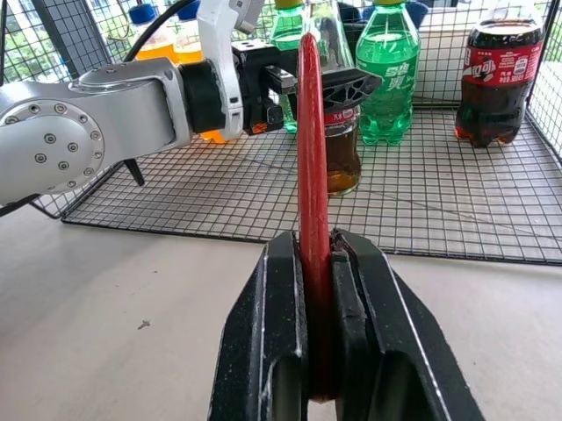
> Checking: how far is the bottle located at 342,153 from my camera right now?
Maybe 0.296m.
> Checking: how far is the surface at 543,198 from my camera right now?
Maybe 0.284m.
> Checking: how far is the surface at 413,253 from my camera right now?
Maybe 0.262m.
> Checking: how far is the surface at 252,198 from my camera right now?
Maybe 0.344m.
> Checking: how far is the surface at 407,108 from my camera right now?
Maybe 0.351m.
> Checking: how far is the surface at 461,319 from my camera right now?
Maybe 0.216m.
